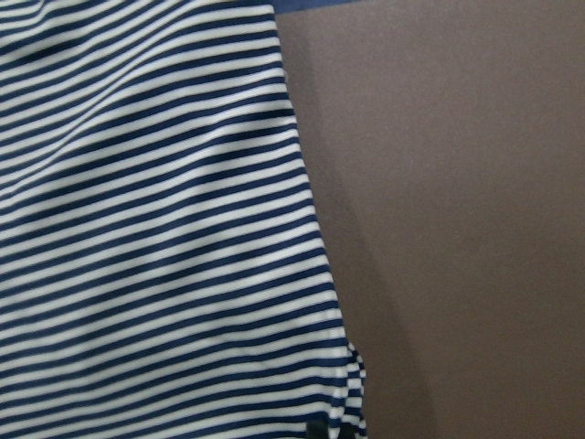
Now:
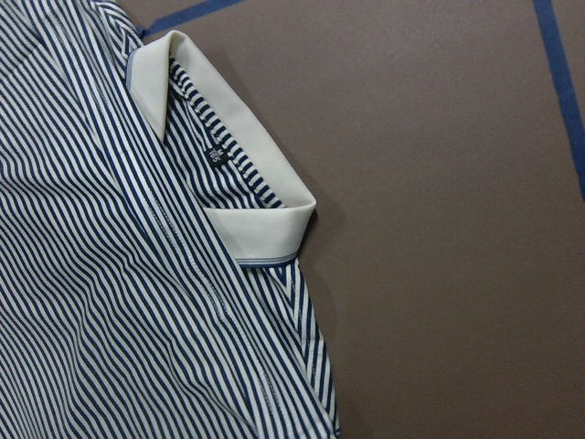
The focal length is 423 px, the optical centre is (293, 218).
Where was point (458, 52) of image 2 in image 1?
out of view
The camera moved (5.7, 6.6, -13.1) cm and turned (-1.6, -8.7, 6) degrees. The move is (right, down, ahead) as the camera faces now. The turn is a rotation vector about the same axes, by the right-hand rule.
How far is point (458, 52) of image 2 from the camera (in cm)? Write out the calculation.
Same point in image 1: out of view, so can't triangulate
Depth by eye ~ 26.7 cm
